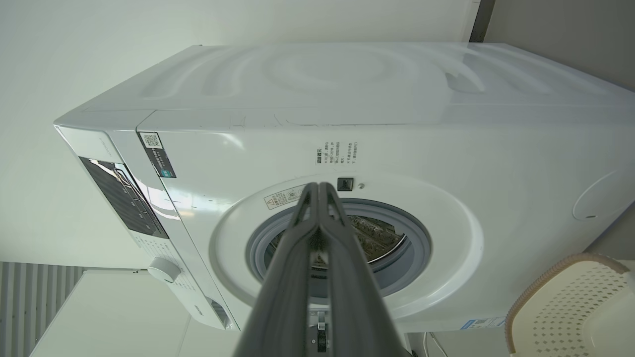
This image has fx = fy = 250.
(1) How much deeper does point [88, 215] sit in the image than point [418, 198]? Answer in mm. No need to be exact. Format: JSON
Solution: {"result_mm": 756}
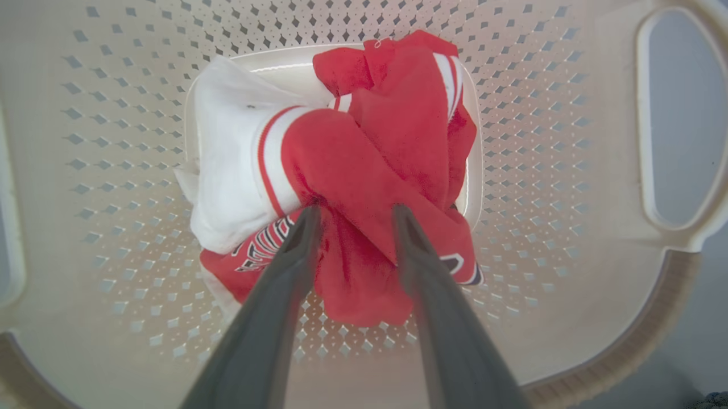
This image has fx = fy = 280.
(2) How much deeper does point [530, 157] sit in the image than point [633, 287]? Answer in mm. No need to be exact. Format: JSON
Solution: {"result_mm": 77}
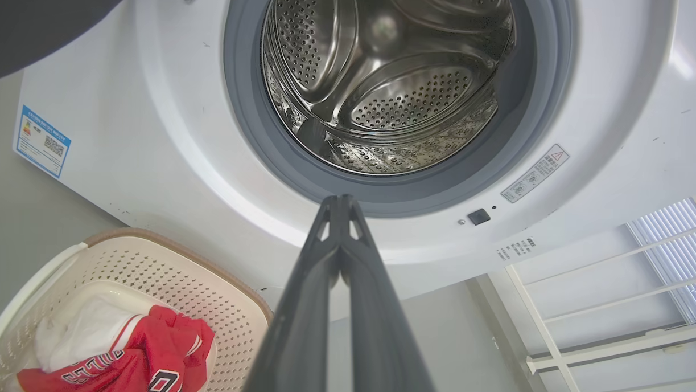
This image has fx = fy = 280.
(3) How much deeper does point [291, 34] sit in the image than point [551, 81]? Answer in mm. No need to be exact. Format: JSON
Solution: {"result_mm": 382}
